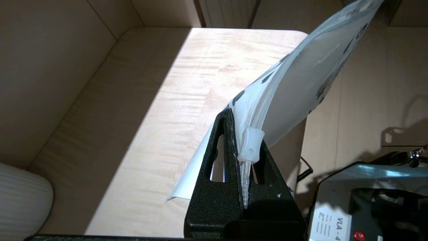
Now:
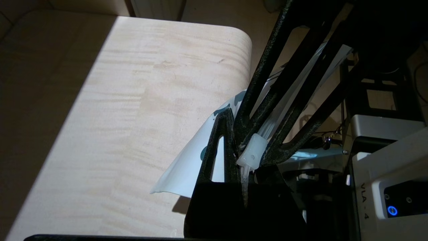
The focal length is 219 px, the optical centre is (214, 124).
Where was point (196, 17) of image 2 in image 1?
[266, 24]
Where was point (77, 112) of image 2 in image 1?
[155, 108]
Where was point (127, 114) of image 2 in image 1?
[193, 111]
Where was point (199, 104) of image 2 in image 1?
hidden
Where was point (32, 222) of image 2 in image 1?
[118, 190]
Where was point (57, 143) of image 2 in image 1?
[139, 132]
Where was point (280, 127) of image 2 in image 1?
moved
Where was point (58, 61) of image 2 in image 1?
[144, 67]
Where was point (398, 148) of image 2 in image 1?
out of view
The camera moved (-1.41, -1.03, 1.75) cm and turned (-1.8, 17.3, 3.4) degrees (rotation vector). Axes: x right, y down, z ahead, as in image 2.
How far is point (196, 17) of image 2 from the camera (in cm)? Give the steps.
In image 1: (266, 24)
Lens distortion: small
With the camera's turn undone = (266, 24) rotated by (1.8, -17.3, -3.4) degrees = (193, 17)
Parallax in x = 193 - 196 = -3 px, too small to triangulate
Depth by eye ≈ 141.6 cm
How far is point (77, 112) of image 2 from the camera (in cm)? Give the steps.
In image 1: (155, 108)
Lens distortion: small
With the camera's turn undone = (155, 108) rotated by (1.8, -17.3, -3.4) degrees = (74, 104)
Parallax in y = 104 - 112 = -8 px, too small to triangulate
Depth by eye ≈ 25.6 cm
